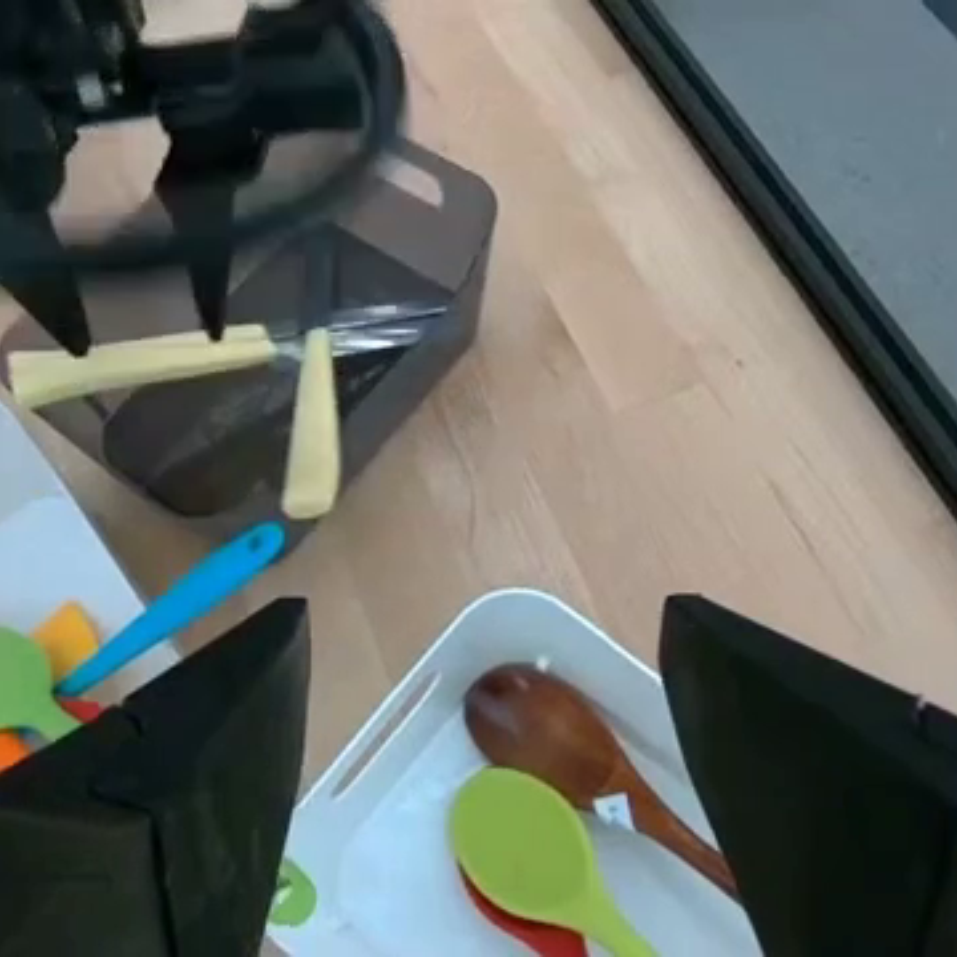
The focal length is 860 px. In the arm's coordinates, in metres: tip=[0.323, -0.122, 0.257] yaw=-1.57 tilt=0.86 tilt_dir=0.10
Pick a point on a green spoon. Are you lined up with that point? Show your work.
Green spoon: at (530, 849)
Spot straight below the gripper: (506, 836)
Offset right in the picture: about 0.008 m
Offset up in the picture: about -0.004 m
Picture right, in the arm's axes = (cos(yaw), sin(yaw)) = (cos(-1.57), sin(-1.57)) = (0.001, -1.000)
Picture up, in the arm's axes = (-sin(yaw), cos(yaw)) = (1.000, 0.001)
Move = offset right * picture right + offset up * picture up = 0.008 * (0.001, -1.000) + (-0.004) * (1.000, 0.001) = (-0.004, -0.008) m
Goal = tip + move = (0.323, -0.122) + (-0.004, -0.008) = (0.319, -0.130) m
Length of the move = sqrt((-0.004)^2 + (-0.008)^2) = 0.009 m
Lined up (within 0.02 m)? 0.009 < 0.02, so yes
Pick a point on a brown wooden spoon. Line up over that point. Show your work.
Brown wooden spoon: at (570, 745)
Spot straight below the gripper: (506, 836)
Offset right in the picture: about 0.025 m
Offset up in the picture: about 0.032 m
Picture right, in the arm's axes = (cos(yaw), sin(yaw)) = (cos(-1.57), sin(-1.57)) = (0.001, -1.000)
Picture up, in the arm's axes = (-sin(yaw), cos(yaw)) = (1.000, 0.001)
Move = offset right * picture right + offset up * picture up = 0.025 * (0.001, -1.000) + 0.032 * (1.000, 0.001) = (0.032, -0.025) m
Goal = tip + move = (0.323, -0.122) + (0.032, -0.025) = (0.355, -0.147) m
Length of the move = sqrt(0.032^2 + (-0.025)^2) = 0.041 m
Lined up before moving (within 0.02 m)? 0.041 >= 0.02, so no
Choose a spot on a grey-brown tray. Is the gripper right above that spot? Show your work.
Grey-brown tray: at (437, 216)
Spot straight below the gripper: (506, 836)
Offset right in the picture: about -0.016 m
Offset up in the picture: about 0.269 m
Picture right, in the arm's axes = (cos(yaw), sin(yaw)) = (cos(-1.57), sin(-1.57)) = (0.001, -1.000)
Picture up, in the arm's axes = (-sin(yaw), cos(yaw)) = (1.000, 0.001)
Move = offset right * picture right + offset up * picture up = -0.016 * (0.001, -1.000) + 0.269 * (1.000, 0.001) = (0.269, 0.016) m
Goal = tip + move = (0.323, -0.122) + (0.269, 0.016) = (0.592, -0.106) m
Length of the move = sqrt(0.269^2 + 0.016^2) = 0.269 m
Lined up (within 0.02 m)? 0.269 >= 0.02, so no
